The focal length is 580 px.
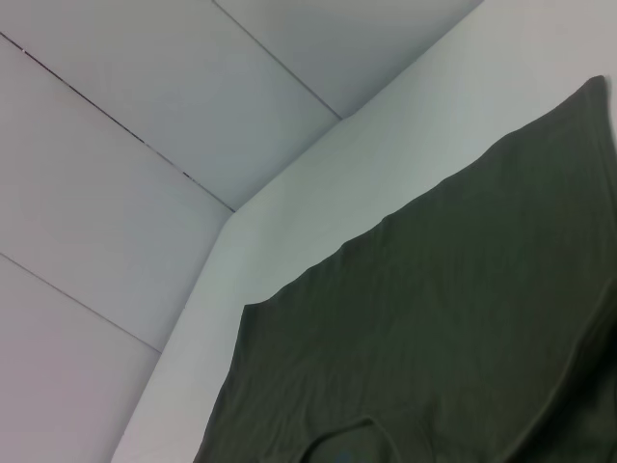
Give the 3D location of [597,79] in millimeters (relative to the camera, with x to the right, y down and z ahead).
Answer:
(240, -131, 500)

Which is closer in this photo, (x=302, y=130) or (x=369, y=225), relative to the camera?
(x=369, y=225)

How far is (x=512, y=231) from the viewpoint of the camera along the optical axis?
460 mm

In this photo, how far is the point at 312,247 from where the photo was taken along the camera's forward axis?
2.583 ft

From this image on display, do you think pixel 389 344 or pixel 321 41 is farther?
pixel 321 41

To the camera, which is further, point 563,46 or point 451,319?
point 563,46

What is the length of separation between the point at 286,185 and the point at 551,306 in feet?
2.432

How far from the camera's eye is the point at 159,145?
1.207 metres

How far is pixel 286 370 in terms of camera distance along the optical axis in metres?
0.620

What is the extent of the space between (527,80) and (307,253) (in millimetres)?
349

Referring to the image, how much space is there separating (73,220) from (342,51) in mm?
568

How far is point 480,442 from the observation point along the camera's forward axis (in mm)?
356

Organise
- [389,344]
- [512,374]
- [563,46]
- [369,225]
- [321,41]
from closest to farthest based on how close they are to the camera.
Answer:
1. [512,374]
2. [389,344]
3. [563,46]
4. [369,225]
5. [321,41]

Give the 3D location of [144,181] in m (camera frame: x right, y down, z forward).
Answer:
(-0.345, -0.106, 1.192)

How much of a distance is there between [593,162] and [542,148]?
0.067 m

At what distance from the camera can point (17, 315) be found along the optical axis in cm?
94.9

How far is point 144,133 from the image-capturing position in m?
1.194

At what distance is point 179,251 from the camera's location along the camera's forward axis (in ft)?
3.904

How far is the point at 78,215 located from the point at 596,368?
964 mm

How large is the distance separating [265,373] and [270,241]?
32.8 centimetres

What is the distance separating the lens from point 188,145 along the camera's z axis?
3.886 ft

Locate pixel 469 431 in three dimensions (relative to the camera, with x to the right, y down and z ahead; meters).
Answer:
(0.097, 0.124, 0.367)

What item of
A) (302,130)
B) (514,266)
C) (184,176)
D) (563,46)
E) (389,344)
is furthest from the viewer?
(184,176)
